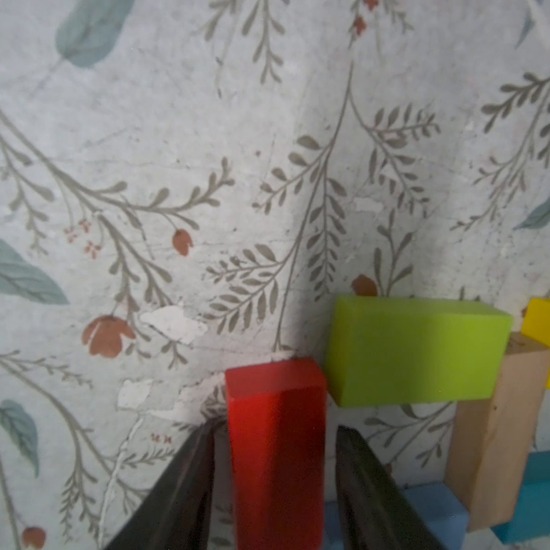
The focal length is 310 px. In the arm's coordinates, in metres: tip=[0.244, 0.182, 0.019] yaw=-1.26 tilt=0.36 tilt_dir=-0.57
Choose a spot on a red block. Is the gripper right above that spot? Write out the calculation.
Red block: pixel (275, 466)
Spot straight below the gripper: (280, 445)
Gap right in the picture ≈ -0.003 m
Gap up in the picture ≈ -0.001 m
Picture right, in the arm's axes = (cos(yaw), sin(yaw)) = (cos(-1.26), sin(-1.26)) = (0.306, -0.952)
Picture up, in the arm's axes = (-sin(yaw), cos(yaw)) = (0.952, 0.306)
Move = gap right · picture right + gap up · picture up = -0.003 · (0.306, -0.952) + (-0.001) · (0.952, 0.306) = (-0.002, 0.003) m
Goal = tip + move = (0.244, 0.182) + (-0.002, 0.003) = (0.242, 0.185) m
Distance to move = √((-0.002)² + 0.003²) = 0.004 m
Lined up (within 0.02 m)? 0.004 < 0.02, so yes
